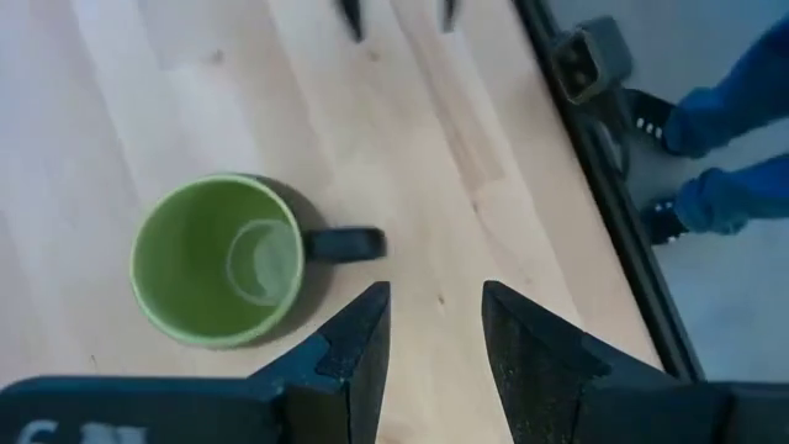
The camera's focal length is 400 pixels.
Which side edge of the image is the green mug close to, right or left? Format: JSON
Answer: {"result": "left"}
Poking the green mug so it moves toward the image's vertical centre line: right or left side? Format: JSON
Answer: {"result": "left"}
